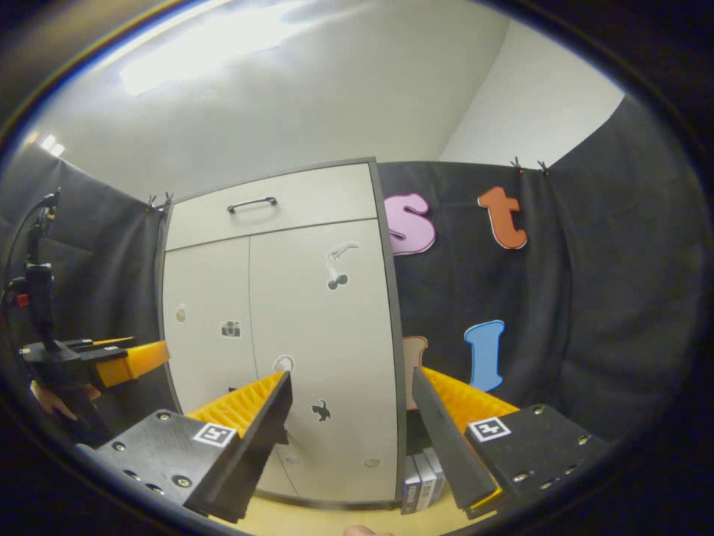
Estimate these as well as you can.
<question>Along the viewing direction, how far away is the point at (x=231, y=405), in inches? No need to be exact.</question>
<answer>The depth is 3 in.</answer>
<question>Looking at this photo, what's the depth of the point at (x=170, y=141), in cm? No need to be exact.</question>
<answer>Roughly 131 cm from the viewpoint.</answer>
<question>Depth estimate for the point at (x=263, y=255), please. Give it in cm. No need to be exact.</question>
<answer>I'd say 43 cm.</answer>
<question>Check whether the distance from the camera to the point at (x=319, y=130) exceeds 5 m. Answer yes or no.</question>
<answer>no</answer>
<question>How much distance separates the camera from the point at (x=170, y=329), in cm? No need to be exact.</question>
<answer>Estimated at 40 cm.</answer>
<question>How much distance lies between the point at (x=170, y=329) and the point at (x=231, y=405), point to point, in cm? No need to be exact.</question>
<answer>About 48 cm.</answer>
